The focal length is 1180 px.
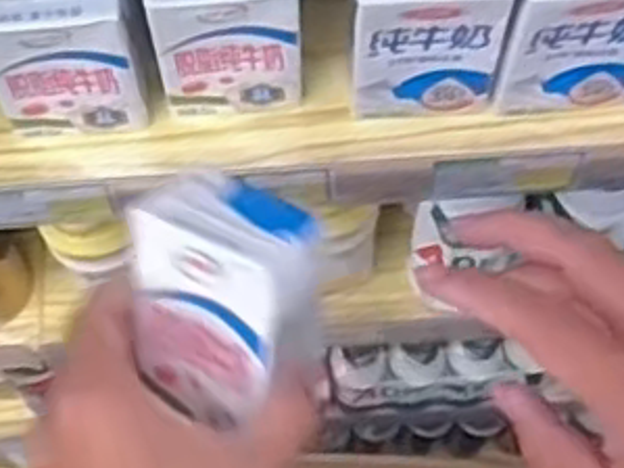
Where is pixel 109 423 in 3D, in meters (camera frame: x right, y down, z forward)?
(-0.068, 0.063, 0.400)

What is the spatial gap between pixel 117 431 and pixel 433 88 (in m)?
0.234

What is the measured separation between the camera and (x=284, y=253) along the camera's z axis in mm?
425

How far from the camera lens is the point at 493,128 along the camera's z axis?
0.566 meters

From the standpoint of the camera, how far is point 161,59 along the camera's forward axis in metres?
0.516

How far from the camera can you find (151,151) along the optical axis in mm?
576

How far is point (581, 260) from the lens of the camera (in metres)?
0.407

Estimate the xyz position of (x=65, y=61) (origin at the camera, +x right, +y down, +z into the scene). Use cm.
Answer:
(-10.7, -7.4, 50.1)

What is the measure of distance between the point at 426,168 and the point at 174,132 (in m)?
0.123

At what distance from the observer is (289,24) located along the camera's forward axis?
494 millimetres

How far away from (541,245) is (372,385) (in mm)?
599

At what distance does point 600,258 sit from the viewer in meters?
0.405

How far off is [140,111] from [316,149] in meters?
0.087

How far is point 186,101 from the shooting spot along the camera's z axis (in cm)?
55.9

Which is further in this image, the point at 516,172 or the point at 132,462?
the point at 516,172

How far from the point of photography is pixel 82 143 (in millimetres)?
567

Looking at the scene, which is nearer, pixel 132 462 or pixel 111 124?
pixel 132 462

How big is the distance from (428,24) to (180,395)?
0.602ft

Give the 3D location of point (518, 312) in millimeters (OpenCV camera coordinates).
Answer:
(66, 25, 387)

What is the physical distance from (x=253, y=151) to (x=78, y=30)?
0.413 feet
